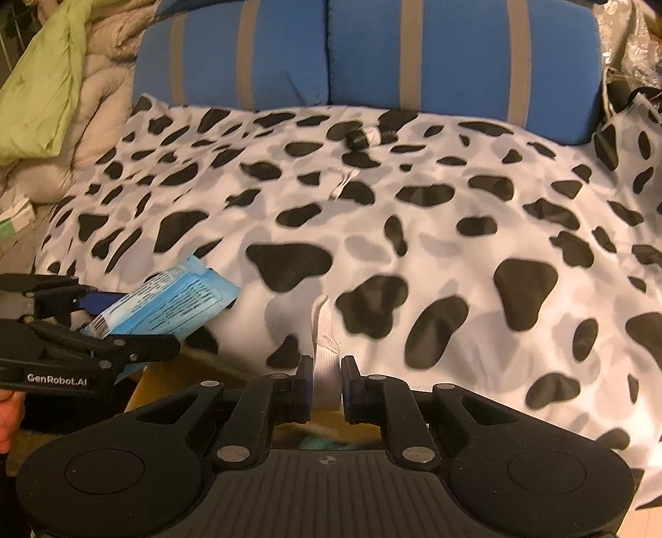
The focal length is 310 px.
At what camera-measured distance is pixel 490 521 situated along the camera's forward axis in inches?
1.28

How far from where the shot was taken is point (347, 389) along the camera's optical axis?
100mm

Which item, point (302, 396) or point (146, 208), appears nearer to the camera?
point (302, 396)

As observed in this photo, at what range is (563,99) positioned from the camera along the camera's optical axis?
428 mm

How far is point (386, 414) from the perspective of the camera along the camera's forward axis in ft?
0.244

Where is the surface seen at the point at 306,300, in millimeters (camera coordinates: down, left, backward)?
(33, 26, -327)

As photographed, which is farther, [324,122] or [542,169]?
[324,122]

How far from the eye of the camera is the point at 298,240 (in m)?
0.386

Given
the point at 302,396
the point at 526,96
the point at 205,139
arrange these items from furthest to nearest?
1. the point at 205,139
2. the point at 526,96
3. the point at 302,396

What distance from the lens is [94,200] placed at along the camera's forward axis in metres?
0.553

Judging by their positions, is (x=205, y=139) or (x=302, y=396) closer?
(x=302, y=396)

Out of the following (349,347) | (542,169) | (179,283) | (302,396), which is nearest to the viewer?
(302,396)

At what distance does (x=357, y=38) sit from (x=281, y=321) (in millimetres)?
597

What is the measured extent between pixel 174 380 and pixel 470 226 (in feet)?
1.256

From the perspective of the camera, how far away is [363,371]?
0.928 feet

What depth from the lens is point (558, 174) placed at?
1.328 feet

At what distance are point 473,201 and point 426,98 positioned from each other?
0.323m

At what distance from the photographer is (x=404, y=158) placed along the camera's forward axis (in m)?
0.504

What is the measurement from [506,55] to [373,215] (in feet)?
1.477

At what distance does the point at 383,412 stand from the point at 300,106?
0.735 m

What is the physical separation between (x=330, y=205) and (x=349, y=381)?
345 mm

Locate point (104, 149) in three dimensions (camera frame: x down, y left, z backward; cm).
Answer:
(-34.0, 61.9, -66.1)

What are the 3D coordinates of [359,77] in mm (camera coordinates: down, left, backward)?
(-416, -61, -595)
